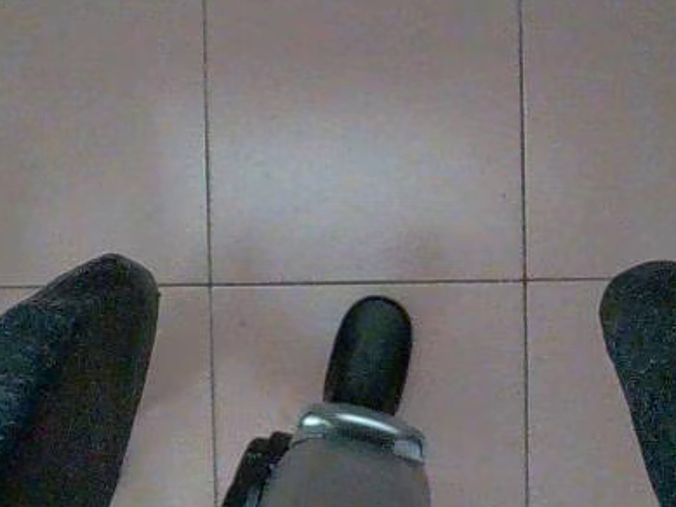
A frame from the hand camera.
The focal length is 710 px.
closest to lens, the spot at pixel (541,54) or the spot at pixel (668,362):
the spot at pixel (668,362)
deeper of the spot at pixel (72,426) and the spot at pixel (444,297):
the spot at pixel (444,297)
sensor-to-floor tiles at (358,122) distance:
0.675 m
